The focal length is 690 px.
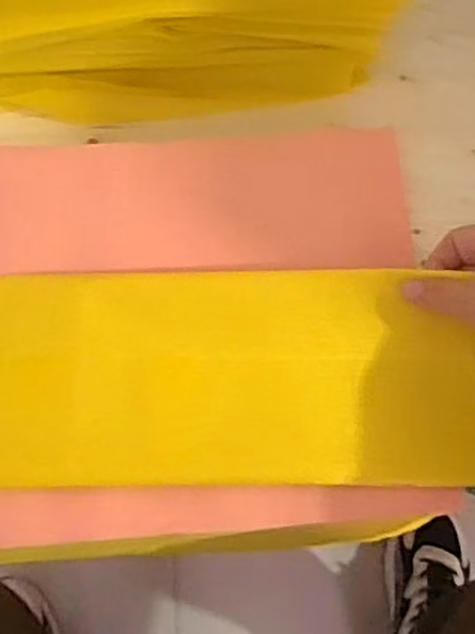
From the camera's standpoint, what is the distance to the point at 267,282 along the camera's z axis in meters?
0.416

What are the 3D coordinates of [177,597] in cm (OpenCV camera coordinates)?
(-6.9, 32.3, 85.4)

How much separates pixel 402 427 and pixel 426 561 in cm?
46.1

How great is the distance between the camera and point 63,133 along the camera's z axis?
0.618m

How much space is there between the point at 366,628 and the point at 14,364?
0.614 m

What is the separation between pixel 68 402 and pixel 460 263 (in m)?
0.247

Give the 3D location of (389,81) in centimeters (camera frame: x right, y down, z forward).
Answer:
(15.0, -23.4, 65.2)

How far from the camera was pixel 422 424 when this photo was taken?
415 mm

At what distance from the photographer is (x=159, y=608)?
0.848m

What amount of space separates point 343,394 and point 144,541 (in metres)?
0.155

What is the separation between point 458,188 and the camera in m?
0.600

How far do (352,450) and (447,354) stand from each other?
8.0cm

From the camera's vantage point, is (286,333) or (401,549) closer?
(286,333)

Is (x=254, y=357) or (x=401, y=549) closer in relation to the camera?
(x=254, y=357)

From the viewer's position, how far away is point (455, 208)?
59.2cm

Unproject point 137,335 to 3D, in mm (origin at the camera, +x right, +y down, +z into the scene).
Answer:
(-60, 9, 417)

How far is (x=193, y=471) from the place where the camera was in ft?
1.358

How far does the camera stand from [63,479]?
40.5cm

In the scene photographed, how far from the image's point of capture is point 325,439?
418 mm

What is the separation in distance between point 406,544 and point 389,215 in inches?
19.54

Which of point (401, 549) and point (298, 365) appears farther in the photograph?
point (401, 549)
